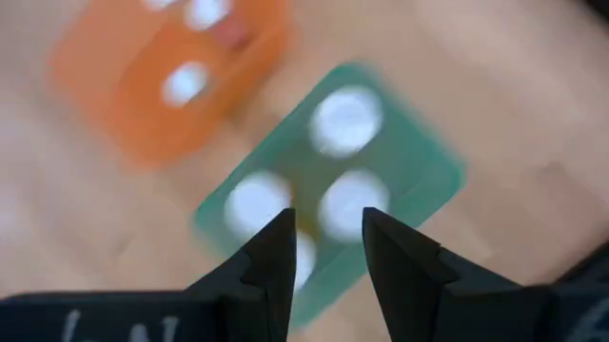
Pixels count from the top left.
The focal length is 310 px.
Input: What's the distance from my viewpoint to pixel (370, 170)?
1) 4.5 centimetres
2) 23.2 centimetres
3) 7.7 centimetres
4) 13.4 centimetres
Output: 2)
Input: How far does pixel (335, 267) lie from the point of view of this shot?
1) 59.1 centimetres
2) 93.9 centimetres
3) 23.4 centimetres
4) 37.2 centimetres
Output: 3)
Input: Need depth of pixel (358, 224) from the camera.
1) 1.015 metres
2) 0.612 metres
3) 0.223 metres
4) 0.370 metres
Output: 3)
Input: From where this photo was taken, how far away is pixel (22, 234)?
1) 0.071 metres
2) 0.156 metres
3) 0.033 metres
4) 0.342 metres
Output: 4)
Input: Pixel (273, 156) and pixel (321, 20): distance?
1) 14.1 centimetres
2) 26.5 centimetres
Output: 1)
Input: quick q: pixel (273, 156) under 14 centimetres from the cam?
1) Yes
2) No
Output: 2)
